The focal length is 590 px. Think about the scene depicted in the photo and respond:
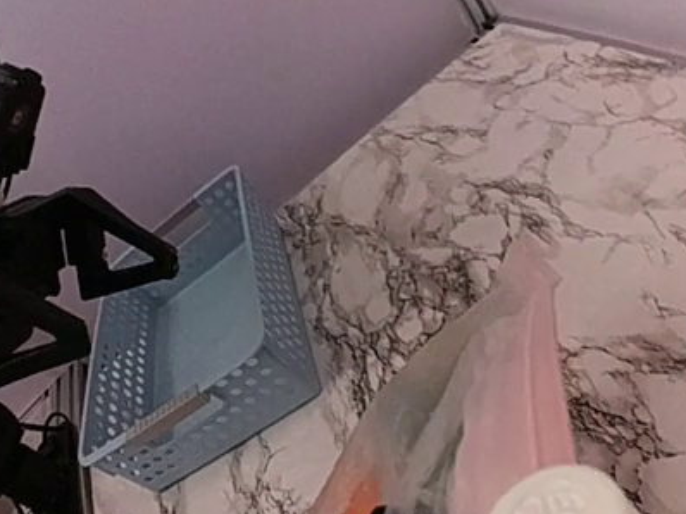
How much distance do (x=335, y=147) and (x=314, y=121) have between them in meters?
0.047

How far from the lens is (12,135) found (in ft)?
0.848

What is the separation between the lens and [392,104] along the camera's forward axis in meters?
0.778

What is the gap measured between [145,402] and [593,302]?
42.9 cm

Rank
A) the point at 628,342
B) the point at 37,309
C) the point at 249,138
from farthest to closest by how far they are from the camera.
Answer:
the point at 249,138
the point at 628,342
the point at 37,309

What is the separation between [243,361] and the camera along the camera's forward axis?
40.7cm

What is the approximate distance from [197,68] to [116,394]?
0.379 meters

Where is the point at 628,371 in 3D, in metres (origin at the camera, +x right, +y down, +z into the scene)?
(0.168, 0.070, 0.320)

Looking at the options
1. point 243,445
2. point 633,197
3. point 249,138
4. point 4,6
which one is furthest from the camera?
point 249,138

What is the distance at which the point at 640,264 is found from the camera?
0.360 meters

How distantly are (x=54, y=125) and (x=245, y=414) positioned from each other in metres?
0.420

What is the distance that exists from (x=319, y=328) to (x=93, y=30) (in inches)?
16.66

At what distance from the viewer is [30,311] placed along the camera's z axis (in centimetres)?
22.8

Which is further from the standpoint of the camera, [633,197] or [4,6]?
[4,6]

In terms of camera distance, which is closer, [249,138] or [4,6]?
[4,6]

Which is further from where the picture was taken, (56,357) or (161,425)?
(161,425)

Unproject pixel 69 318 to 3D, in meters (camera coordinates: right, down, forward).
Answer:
(-0.115, 0.026, 0.233)

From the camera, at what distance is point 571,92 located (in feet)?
1.700

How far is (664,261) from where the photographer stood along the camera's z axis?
34.9 cm

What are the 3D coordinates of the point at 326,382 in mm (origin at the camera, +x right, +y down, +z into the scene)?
(-13, 99, 465)

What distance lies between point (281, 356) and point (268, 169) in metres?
0.377

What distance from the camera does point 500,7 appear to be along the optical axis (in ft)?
2.359

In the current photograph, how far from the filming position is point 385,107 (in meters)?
0.776
